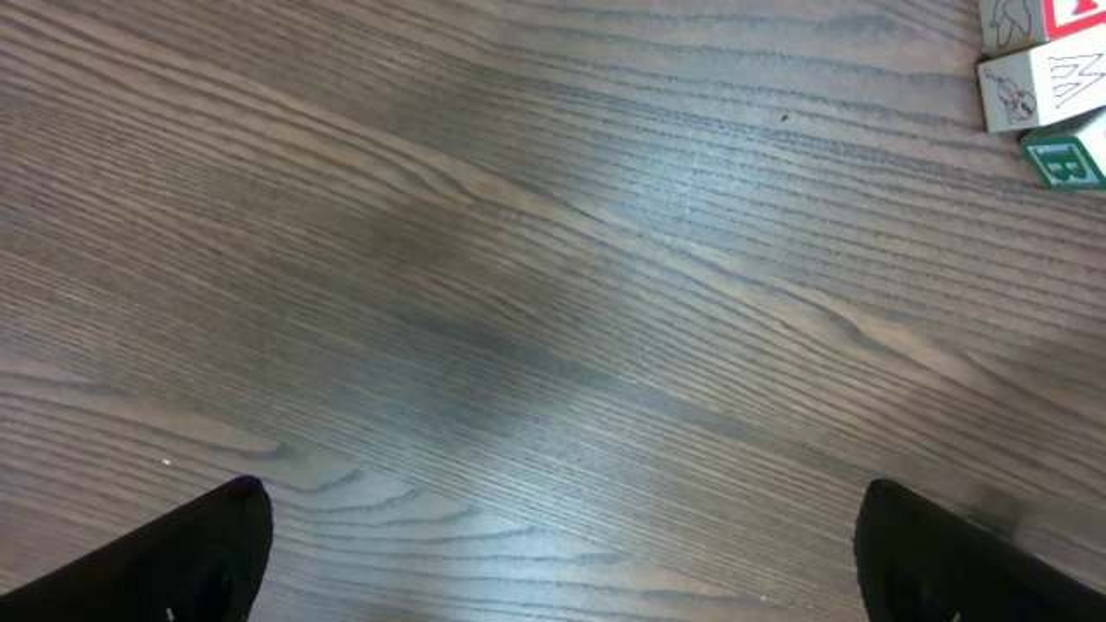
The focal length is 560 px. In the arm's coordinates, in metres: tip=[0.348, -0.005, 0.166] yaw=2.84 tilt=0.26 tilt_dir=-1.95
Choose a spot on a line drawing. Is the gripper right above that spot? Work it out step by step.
Line drawing: pixel (1020, 102)
Spot straight below the gripper: (546, 311)
Gap right in the picture ≈ 0.192 m
Gap up in the picture ≈ 0.092 m
Picture right, in the arm's axes = (cos(yaw), sin(yaw)) = (cos(2.84), sin(2.84)) = (-0.955, 0.297)
Picture up, in the arm's axes = (-sin(yaw), cos(yaw)) = (-0.297, -0.955)
Move = gap right * picture right + gap up * picture up = 0.192 * (-0.955, 0.297) + 0.092 * (-0.297, -0.955) = (-0.211, -0.031) m
Goal = tip + move = (0.348, -0.005) + (-0.211, -0.031) = (0.137, -0.036) m
Distance to move = sqrt((-0.211)^2 + (-0.031)^2) = 0.213 m
Lined up (within 0.02 m)? 0.213 >= 0.02, so no
